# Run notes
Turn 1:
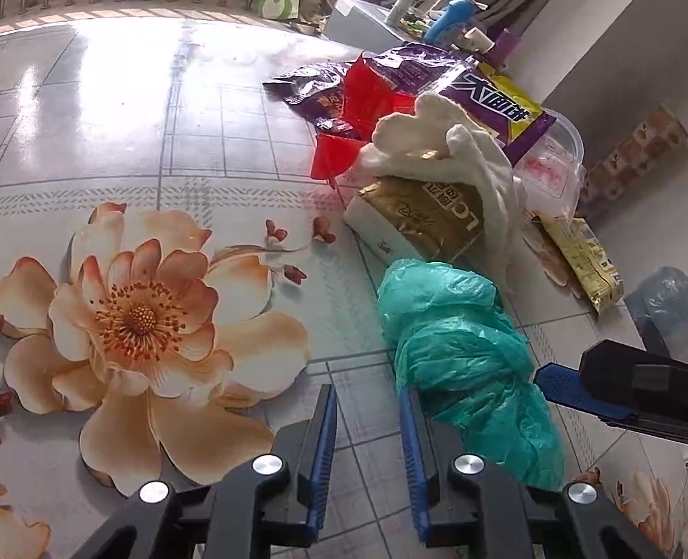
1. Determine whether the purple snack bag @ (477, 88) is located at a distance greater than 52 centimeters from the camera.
no
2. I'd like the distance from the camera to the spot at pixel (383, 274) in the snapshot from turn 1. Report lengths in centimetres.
I'd estimate 18.8 centimeters.
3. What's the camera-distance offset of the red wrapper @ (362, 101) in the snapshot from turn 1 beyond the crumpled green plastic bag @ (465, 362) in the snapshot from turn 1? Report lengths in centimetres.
Around 11.5 centimeters, I think.
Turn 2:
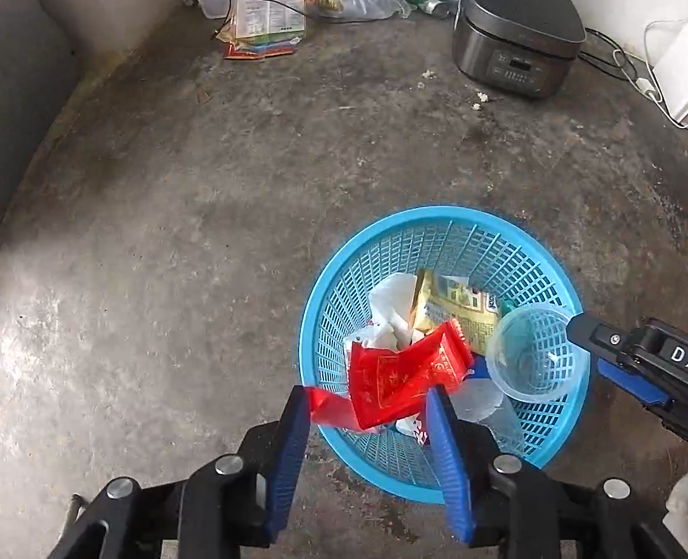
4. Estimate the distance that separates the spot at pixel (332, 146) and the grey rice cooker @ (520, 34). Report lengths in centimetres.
About 39.0 centimeters, straight-line.
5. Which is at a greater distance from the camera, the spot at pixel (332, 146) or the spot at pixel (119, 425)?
The spot at pixel (332, 146).
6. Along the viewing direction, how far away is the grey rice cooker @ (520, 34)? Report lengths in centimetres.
It's about 48.5 centimeters away.
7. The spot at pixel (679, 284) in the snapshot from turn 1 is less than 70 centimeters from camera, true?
no
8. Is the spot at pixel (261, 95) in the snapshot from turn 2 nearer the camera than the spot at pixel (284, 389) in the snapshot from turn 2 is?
no
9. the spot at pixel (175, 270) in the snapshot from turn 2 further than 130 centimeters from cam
no
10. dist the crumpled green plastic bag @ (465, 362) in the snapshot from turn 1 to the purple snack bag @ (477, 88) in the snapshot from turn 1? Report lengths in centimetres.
Somewhere around 28.8 centimeters.
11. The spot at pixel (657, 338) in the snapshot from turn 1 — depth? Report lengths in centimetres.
It's about 102.1 centimeters away.
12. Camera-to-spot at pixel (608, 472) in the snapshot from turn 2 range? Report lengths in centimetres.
I'd estimate 41.7 centimeters.
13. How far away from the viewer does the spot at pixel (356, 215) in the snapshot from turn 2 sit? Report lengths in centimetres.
Close to 56.6 centimeters.
